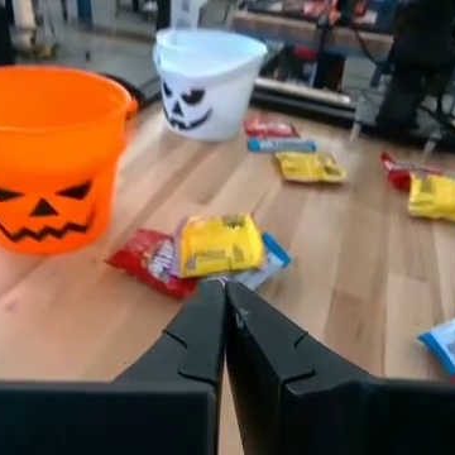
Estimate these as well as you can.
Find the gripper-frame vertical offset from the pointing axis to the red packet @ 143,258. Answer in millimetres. Down: 77 mm.
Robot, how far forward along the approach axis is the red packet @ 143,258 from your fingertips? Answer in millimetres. 205 mm.
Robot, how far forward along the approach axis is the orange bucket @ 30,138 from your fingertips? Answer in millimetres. 173 mm.
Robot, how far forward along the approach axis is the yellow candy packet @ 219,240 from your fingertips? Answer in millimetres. 221 mm.
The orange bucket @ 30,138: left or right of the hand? Left.
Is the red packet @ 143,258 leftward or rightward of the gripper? Left.
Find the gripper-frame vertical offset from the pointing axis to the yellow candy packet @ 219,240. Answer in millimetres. Down: 68 mm.
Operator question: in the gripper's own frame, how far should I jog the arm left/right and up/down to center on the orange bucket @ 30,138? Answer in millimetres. Left: 114 mm / up: 21 mm.
